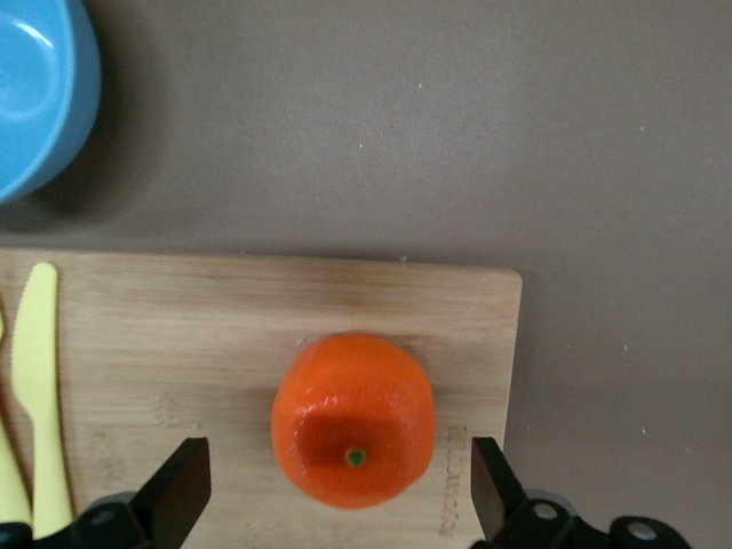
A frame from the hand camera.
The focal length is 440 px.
Measured from the camera, the farther of the cutting board and the orange is the cutting board.
In reality, the orange is 7.0 cm wide.
